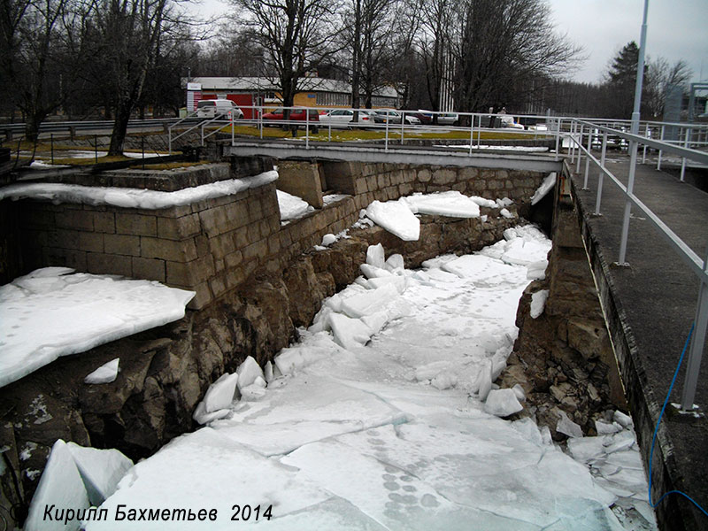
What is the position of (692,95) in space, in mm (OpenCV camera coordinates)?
(8728, -4392, 15219)

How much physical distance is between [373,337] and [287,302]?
7.11ft

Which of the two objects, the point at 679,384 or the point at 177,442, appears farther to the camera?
the point at 177,442

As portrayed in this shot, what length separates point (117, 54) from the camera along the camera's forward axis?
14250mm

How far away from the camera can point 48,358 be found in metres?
7.64

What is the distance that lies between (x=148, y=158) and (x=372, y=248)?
7.86 metres

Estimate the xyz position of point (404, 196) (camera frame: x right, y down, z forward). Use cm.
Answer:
(182, -253, 2148)

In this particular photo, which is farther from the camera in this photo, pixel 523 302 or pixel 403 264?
pixel 403 264

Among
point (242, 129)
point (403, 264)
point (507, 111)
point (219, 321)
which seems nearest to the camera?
point (219, 321)

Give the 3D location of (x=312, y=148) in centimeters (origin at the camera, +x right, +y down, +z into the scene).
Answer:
(-95, -269, 1356)

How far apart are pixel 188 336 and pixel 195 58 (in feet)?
94.9

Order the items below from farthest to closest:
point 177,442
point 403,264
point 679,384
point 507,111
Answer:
point 507,111, point 403,264, point 177,442, point 679,384

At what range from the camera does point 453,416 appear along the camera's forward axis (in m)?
9.61

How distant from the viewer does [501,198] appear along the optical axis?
2403 centimetres

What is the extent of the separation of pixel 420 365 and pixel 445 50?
2325 centimetres

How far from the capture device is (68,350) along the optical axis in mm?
7953

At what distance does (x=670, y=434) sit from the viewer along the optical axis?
2.75 m

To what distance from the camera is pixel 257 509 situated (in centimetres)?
673

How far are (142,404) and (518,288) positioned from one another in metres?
12.0

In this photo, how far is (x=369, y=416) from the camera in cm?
930

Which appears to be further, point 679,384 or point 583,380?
point 583,380

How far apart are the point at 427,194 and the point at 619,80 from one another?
39943mm

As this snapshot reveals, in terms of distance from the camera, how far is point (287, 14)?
22.3 m
